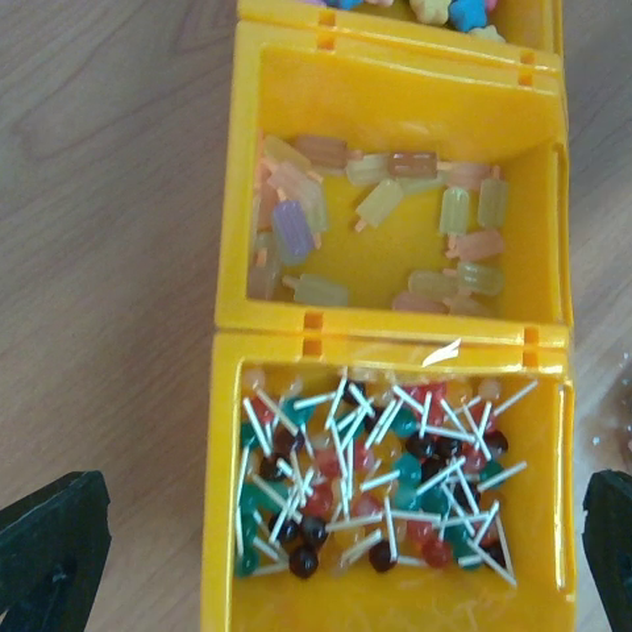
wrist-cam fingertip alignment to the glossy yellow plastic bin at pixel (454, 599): Right: 49mm; down: 138mm.
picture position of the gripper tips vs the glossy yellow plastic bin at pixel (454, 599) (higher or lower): Higher.
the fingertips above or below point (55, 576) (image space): Above.
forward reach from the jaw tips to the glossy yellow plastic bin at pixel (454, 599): 82mm.
